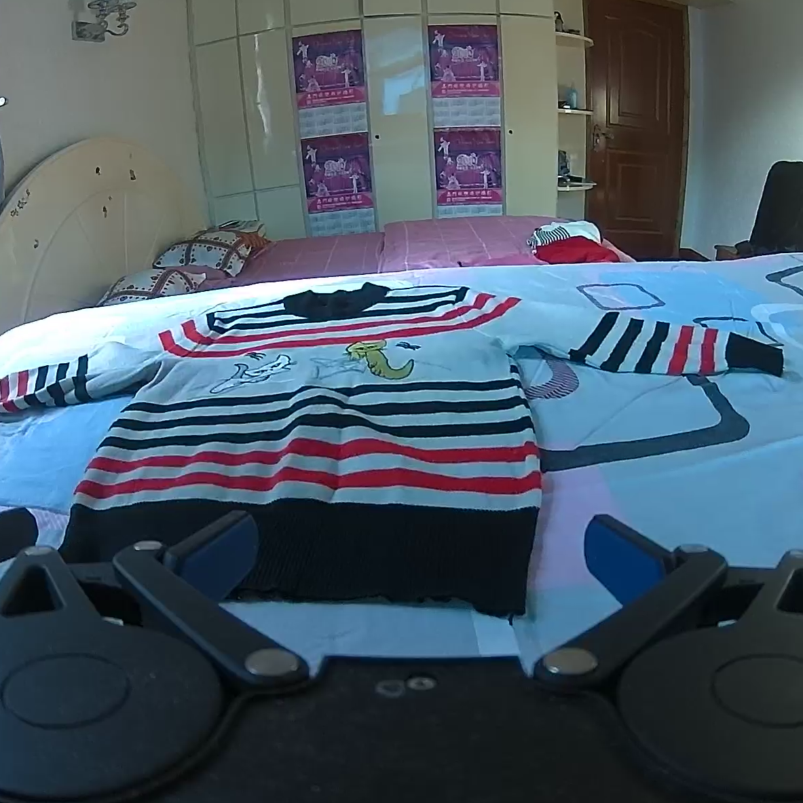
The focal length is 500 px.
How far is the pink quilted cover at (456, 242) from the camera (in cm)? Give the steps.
Real size ≈ 58.6 cm
Endpoints: (384, 246), (526, 239)
Size in pixels = √((526 − 384)² + (246 − 239)²) = 142 px
Depth = focal length × real size ÷ size in pixels = 500 × 58.6 ÷ 142 = 206.3 cm
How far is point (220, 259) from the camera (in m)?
1.903
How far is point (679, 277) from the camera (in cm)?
79.0
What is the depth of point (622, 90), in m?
2.957
